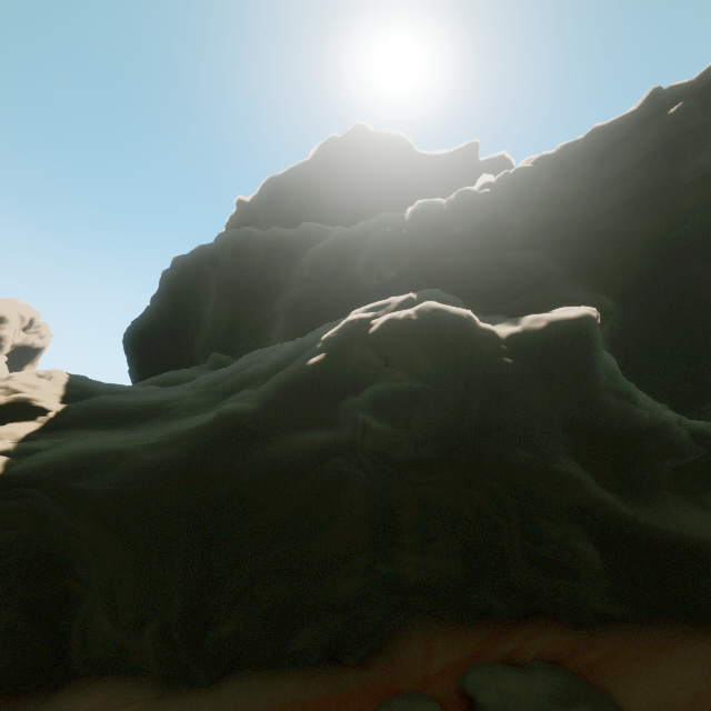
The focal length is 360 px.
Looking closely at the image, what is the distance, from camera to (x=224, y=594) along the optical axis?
8.22 metres

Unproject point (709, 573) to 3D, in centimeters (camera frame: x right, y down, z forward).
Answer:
(746, 461, 750)

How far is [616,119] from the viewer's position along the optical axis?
17750mm

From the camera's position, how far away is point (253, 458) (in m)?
8.85

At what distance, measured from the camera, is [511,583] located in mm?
8727

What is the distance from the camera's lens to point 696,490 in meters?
9.16

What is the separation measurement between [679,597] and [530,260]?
45.2ft

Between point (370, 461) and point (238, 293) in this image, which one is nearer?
point (370, 461)

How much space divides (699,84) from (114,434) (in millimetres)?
27600

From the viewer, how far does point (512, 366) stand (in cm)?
848

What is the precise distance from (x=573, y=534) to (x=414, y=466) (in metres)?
3.70

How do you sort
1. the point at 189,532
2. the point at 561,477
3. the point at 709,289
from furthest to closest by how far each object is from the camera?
the point at 709,289, the point at 189,532, the point at 561,477

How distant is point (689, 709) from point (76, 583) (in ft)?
48.8

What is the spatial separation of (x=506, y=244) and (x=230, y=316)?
19288 millimetres

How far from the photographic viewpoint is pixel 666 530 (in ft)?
24.8

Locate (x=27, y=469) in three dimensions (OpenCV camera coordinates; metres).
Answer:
(-7.97, 2.77, 8.63)

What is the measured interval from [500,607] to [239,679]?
250 inches

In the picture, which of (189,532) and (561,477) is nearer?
(561,477)

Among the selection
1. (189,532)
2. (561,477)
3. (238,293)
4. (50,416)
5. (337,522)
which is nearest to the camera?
(561,477)

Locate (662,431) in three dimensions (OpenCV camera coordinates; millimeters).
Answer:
(7257, 1798, 8398)

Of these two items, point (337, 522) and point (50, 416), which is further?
point (50, 416)

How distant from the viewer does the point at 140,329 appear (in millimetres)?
30031

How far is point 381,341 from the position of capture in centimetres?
1109
